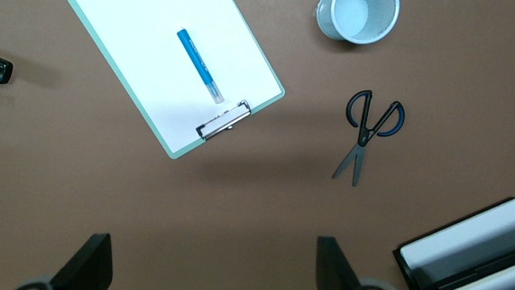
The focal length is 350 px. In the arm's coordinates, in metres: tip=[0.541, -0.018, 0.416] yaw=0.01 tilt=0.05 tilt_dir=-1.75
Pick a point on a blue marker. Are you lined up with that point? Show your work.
Blue marker: at (182, 34)
Going straight down, the gripper lands at: (233, 112)
Error right in the picture ≈ -0.077 m
Error up in the picture ≈ 0.125 m
Picture right, in the arm's axes = (cos(yaw), sin(yaw)) = (cos(0.01), sin(0.01)) = (1.000, 0.010)
Picture up, in the arm's axes = (-sin(yaw), cos(yaw)) = (-0.010, 1.000)
Move = error right × picture right + error up × picture up = -0.077 × (1.000, 0.010) + 0.125 × (-0.010, 1.000) = (-0.078, 0.124) m
New position = tip + move = (0.541, -0.018) + (-0.078, 0.124) = (0.463, 0.106) m
Distance to move = √((-0.078)² + 0.124²) = 0.146 m
Lined up (within 0.02 m)? 0.146 ≥ 0.02, so no
